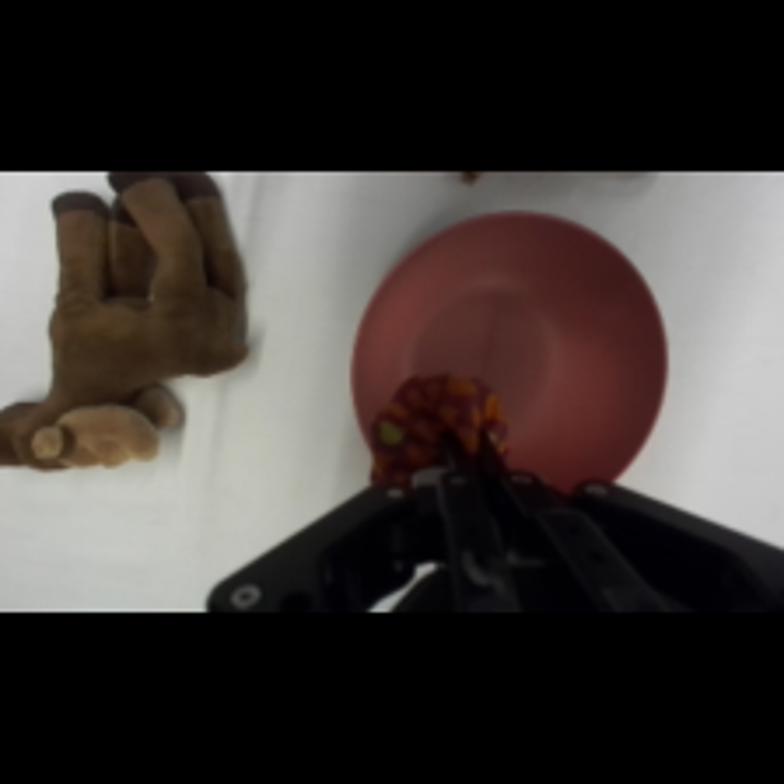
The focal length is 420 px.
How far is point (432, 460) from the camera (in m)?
0.149
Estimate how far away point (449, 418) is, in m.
0.151
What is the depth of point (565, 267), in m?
0.249
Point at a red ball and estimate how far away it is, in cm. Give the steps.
Position in the image: (439, 421)
Opposite edges: (371, 443), (499, 403)
Size in the image = √((499 - 371)² + (443 - 403)²) = 134 px
Real size ≈ 5.0 cm
Depth = focal length × real size / size in the image = 420 × 5.0 / 134 = 15.7 cm
